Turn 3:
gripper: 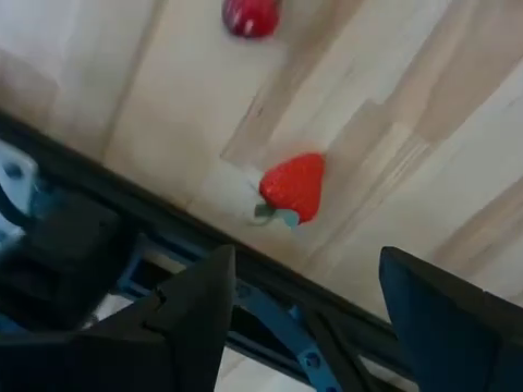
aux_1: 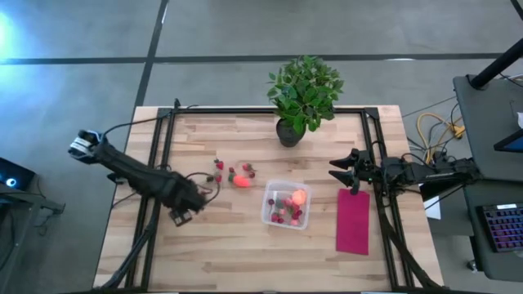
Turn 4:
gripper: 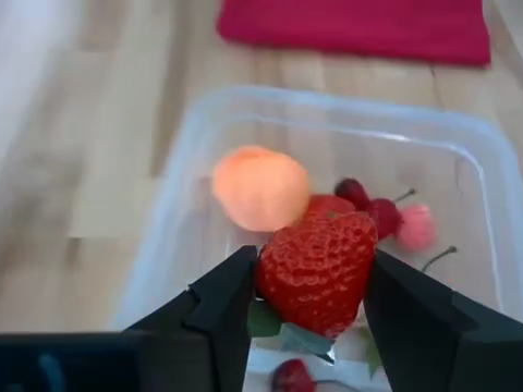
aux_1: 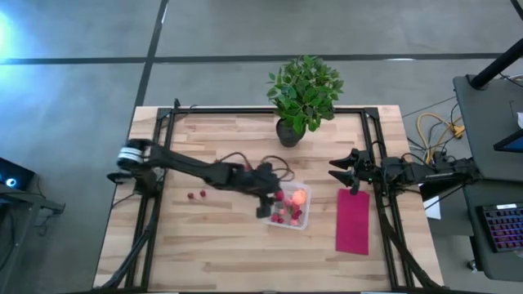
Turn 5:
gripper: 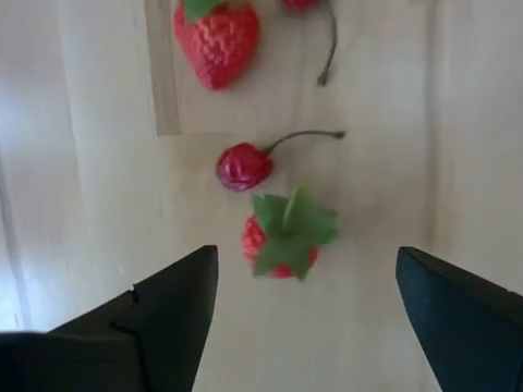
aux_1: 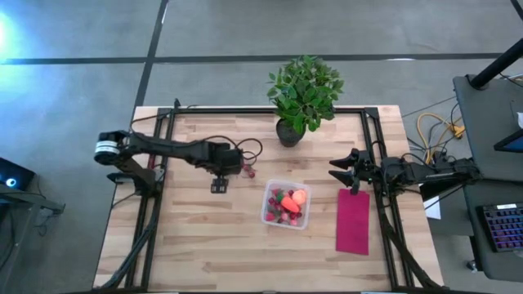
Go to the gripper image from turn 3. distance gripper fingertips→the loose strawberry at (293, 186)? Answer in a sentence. The separation between the fingertips and the loose strawberry at (293, 186) measures 7.9 cm.
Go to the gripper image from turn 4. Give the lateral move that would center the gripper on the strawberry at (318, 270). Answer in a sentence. Relative to the jaws, the side-to-side position of the strawberry at (318, 270) is 0.1 cm to the right.
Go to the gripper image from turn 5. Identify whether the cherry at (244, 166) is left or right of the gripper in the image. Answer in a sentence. With respect to the fingers, the cherry at (244, 166) is located on the left.
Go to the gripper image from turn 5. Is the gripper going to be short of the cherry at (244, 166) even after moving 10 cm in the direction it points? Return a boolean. False
